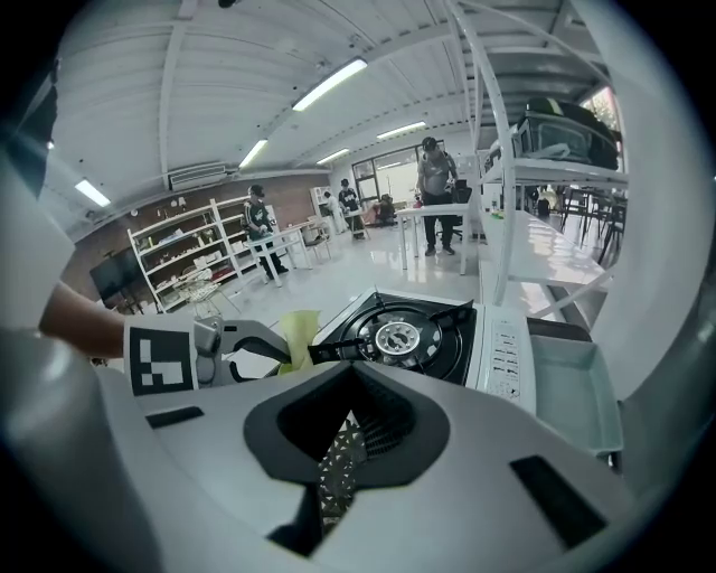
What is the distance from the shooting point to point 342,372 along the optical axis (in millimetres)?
92

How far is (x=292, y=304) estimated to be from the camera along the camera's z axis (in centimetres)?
199.8

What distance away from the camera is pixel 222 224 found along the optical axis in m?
3.37

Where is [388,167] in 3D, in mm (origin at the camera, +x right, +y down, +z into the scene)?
(1062, -3454, 4531)

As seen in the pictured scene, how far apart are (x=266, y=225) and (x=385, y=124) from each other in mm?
3594

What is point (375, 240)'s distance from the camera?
3954 mm

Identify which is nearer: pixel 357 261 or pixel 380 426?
pixel 380 426

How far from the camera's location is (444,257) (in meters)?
2.26

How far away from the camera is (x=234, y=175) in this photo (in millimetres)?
3343

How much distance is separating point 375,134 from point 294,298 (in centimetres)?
457.7

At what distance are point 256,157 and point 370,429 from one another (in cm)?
524.0

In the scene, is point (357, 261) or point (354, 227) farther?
point (354, 227)

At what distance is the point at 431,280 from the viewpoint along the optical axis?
1.82 metres

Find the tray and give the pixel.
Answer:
[574,392]

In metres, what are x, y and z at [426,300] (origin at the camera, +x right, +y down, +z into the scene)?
(0.143, 0.039, 0.315)

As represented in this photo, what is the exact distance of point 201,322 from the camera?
129mm

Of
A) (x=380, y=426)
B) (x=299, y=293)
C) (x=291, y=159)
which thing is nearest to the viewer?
(x=380, y=426)

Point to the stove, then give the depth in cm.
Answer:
[421,332], 24.8 cm

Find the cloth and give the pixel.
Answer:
(297, 332)

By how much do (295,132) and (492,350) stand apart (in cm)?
458.7
